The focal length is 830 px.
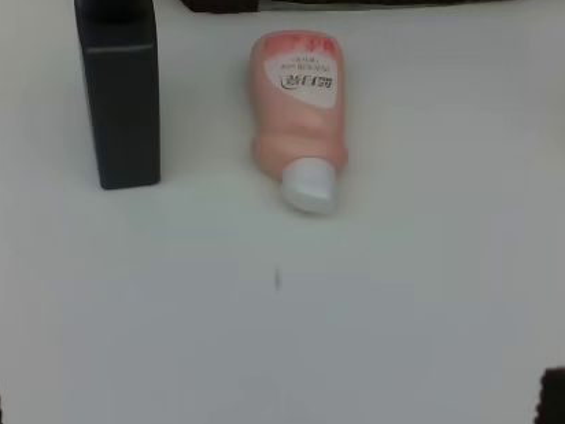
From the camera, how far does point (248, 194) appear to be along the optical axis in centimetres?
45.1

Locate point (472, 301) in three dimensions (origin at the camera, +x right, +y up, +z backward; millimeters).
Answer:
(96, -45, -429)

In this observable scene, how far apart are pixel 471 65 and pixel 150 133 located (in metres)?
0.223

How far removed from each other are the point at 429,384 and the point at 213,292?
113 mm

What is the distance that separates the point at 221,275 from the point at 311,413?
8.3 centimetres

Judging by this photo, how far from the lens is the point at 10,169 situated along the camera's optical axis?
444mm

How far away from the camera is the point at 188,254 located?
426 millimetres

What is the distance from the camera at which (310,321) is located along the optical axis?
41.2 cm

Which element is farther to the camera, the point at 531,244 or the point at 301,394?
the point at 531,244

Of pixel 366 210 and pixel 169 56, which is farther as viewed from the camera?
pixel 169 56

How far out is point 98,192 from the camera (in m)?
0.442

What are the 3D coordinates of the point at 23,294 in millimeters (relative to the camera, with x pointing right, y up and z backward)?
(-126, -40, -403)

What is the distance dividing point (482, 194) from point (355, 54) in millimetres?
122

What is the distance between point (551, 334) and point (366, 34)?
219 millimetres

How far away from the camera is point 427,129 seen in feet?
1.612

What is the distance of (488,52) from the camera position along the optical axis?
533 millimetres

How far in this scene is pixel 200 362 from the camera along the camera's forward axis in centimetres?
39.3

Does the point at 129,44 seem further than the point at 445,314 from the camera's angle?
No

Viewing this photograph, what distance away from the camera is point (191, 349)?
0.397 metres

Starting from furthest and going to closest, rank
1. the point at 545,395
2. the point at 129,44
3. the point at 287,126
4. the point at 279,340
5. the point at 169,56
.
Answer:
the point at 169,56 > the point at 287,126 > the point at 279,340 > the point at 129,44 > the point at 545,395

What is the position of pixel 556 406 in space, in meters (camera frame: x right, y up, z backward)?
(0.037, -0.026, -0.116)

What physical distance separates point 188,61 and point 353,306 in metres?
0.187

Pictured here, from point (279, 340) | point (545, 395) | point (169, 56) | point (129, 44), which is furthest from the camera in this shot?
point (169, 56)
